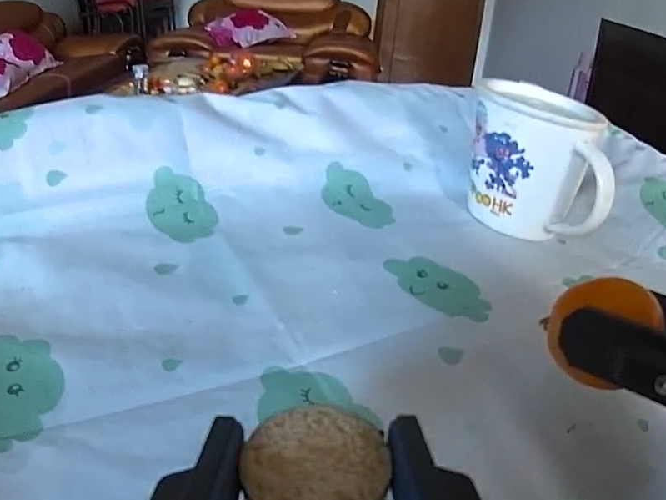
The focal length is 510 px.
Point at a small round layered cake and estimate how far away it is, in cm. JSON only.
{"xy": [317, 463], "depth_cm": 10.7}
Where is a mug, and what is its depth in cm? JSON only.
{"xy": [535, 143], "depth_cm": 29.4}
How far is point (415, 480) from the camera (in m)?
0.092
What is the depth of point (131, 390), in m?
0.197
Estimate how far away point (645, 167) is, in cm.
37.9
